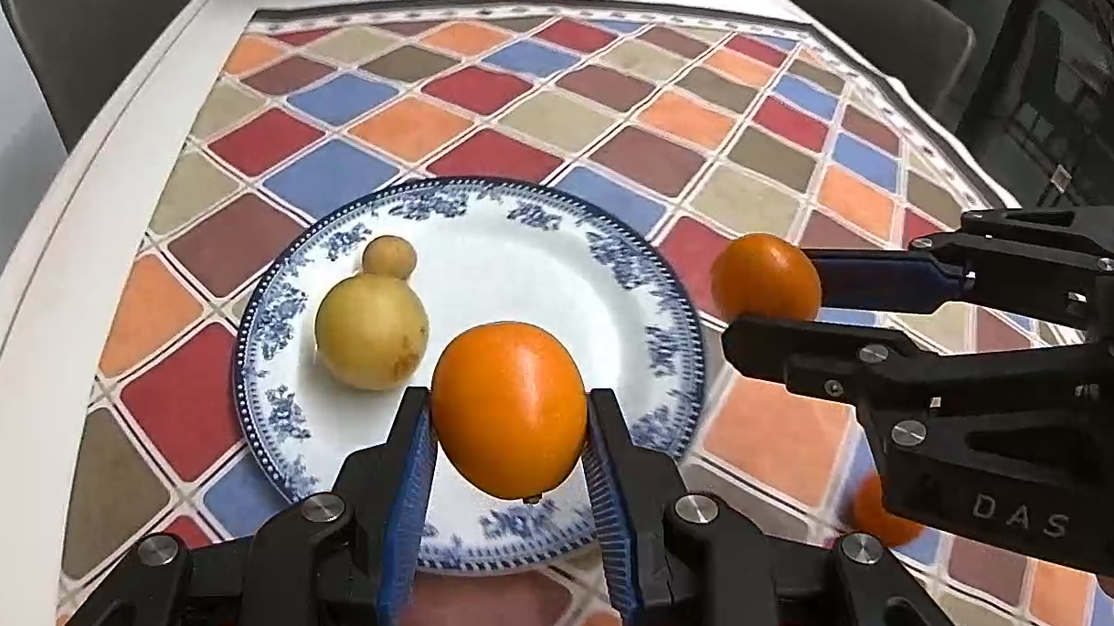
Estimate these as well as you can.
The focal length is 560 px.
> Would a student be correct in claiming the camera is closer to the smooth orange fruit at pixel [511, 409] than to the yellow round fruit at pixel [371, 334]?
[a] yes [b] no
[a]
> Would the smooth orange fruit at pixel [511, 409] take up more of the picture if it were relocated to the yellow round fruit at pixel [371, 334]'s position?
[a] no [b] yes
[a]
